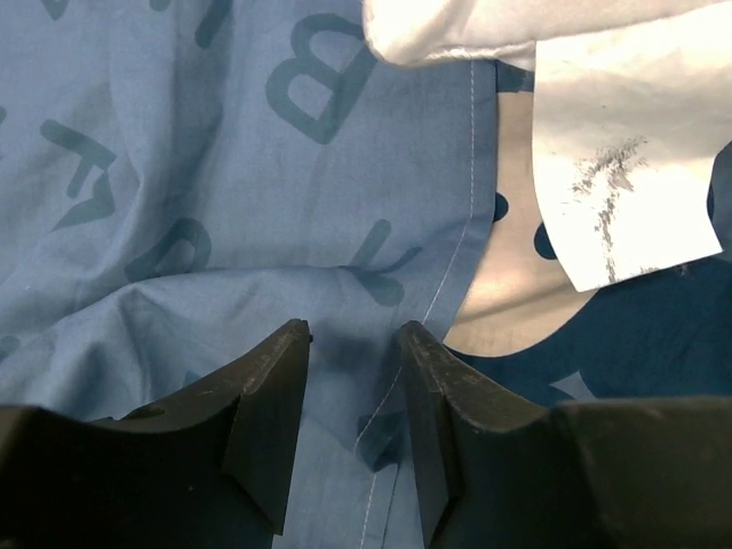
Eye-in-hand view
distance camera to pixel (140, 22): 0.20 meters.
distance camera to pixel (559, 334): 0.17 meters.
distance camera to the pillowcase hem seen at (459, 263): 0.16 meters.
distance camera to pixel (414, 382): 0.11 meters.
distance camera to pixel (265, 93): 0.21 meters.
distance camera to pixel (175, 113): 0.20 meters.
estimated 3D distance, pixel (64, 284) to the pillowcase hem seen at (459, 263): 0.17 meters.
